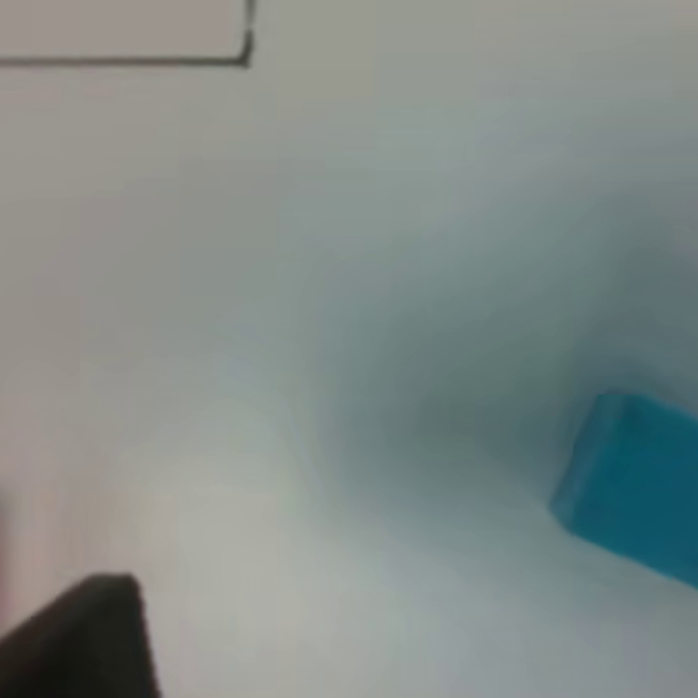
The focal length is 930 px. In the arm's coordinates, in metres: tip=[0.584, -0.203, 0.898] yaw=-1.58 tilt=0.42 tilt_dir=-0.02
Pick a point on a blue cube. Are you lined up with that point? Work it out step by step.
Blue cube: at (657, 484)
Going straight down, the gripper lands at: (482, 492)
Offset right in the image ≈ 0.043 m
Offset up in the image ≈ 0.005 m
Image right, in the arm's axes = (cos(yaw), sin(yaw)) = (cos(-1.58), sin(-1.58)) = (-0.009, -1.000)
Image up, in the arm's axes = (-sin(yaw), cos(yaw)) = (1.000, -0.009)
Move = offset right · image right + offset up · image up = 0.043 · (-0.009, -1.000) + 0.005 · (1.000, -0.009) = (0.005, -0.043) m
Target = tip + move = (0.584, -0.203) + (0.005, -0.043) = (0.589, -0.246) m
Distance to move = √(0.005² + (-0.043)²) = 0.043 m
Lined up (within 0.02 m)? 0.043 ≥ 0.02, so no
